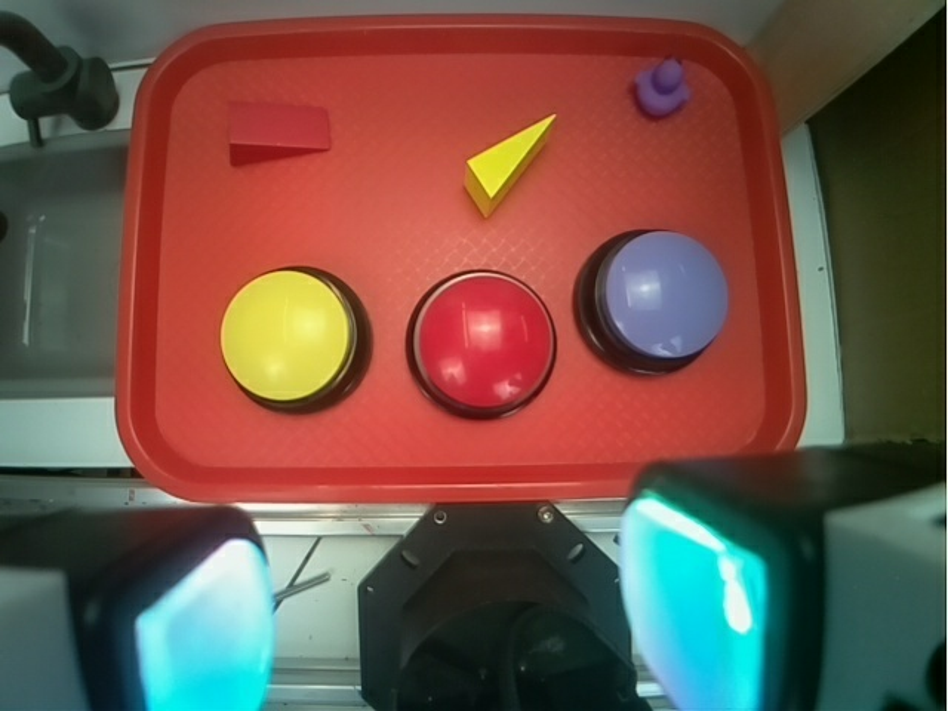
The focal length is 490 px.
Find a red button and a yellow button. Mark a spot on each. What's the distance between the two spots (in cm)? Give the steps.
Red button: at (483, 342), depth ≈ 26.1 cm
Yellow button: at (289, 334), depth ≈ 25.9 cm
Gap in the image plane ≈ 10.3 cm
Depth gap = 26.1 - 25.9 = 0.2 cm
Total distance = sqrt(gap in the image plane^2 + depth gap^2) = sqrt(10.3^2 + 0.2^2) = 10.3 cm
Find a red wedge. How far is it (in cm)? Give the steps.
Position in the image: (280, 131)
Opposite edges: (228, 134), (329, 134)
Size in the image = 329 - 228 = 101 px
Actual size ≈ 6.1 cm
Distance = focal length * actual size / size in the image = 490 * 6.1 / 101 = 29.6 cm
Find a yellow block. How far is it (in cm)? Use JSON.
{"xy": [507, 165], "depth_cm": 27.1}
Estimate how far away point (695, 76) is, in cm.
31.1
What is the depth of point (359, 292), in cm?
29.6
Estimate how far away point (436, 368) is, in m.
0.263
